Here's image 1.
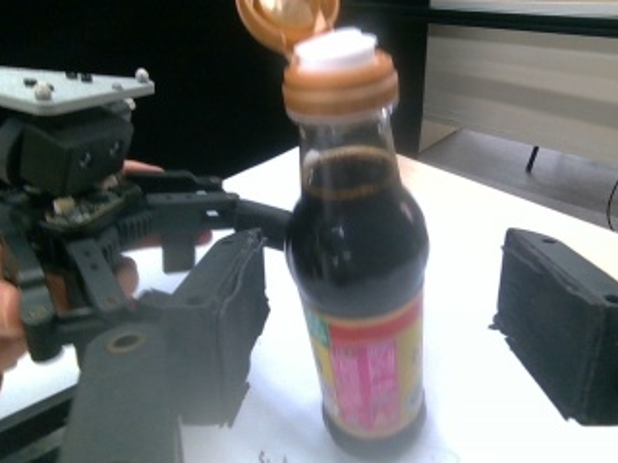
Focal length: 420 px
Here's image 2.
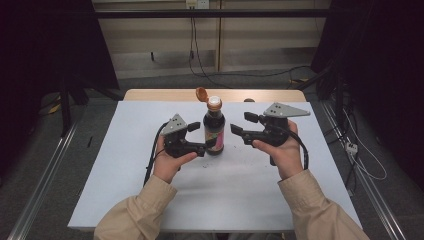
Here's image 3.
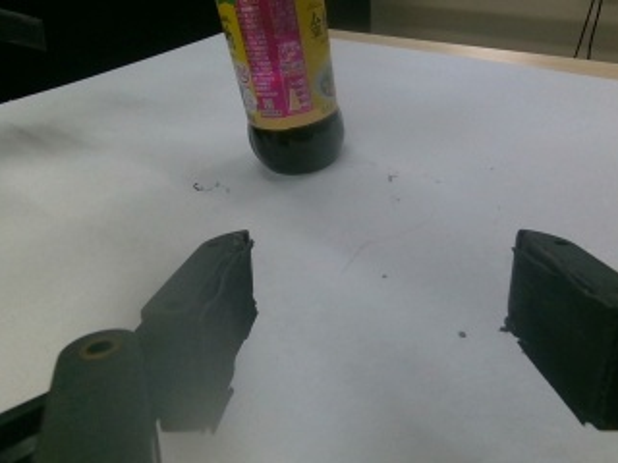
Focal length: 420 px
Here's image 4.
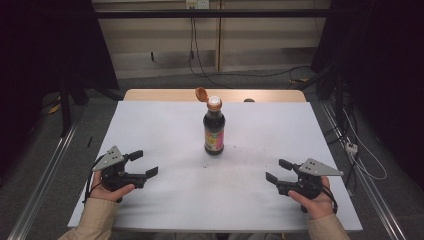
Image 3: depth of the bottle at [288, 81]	24.3 cm
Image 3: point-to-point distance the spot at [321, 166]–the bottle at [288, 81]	6.2 cm
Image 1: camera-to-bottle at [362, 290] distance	16.8 cm
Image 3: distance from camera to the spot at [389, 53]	46.8 cm
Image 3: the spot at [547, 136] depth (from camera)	27.7 cm
